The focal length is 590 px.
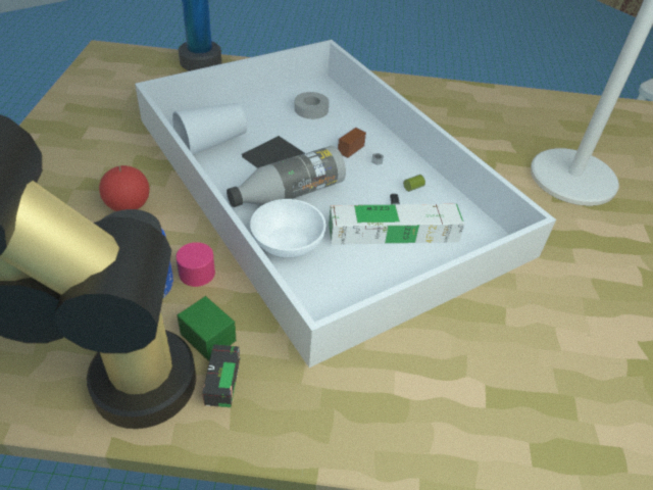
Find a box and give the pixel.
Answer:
(395, 224)

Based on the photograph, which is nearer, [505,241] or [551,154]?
[505,241]

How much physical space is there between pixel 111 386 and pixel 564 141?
0.897 m

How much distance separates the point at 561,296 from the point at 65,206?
0.650 metres

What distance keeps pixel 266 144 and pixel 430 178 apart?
0.942ft

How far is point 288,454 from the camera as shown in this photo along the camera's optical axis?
2.103 ft

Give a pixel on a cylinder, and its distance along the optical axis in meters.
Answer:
(195,264), 0.777 meters

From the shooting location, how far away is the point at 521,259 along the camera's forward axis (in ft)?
2.812

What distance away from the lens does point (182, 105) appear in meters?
1.083

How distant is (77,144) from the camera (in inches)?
39.66

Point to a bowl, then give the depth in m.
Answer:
(288, 228), 0.884 m

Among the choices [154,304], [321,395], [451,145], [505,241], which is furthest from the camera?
[451,145]

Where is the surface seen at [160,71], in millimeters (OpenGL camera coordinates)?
(-336, 350, -1195)

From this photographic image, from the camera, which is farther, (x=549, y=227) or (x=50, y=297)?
(x=549, y=227)

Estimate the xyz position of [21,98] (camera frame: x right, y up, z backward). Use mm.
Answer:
(-1293, 622, -2506)

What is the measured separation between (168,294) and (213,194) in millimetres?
151

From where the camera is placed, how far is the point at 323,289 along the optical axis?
0.808 metres

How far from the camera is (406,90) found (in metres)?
1.206

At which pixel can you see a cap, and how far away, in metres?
(414,183), 0.957 metres

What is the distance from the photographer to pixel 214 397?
661 mm

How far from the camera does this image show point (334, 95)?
1.168 m
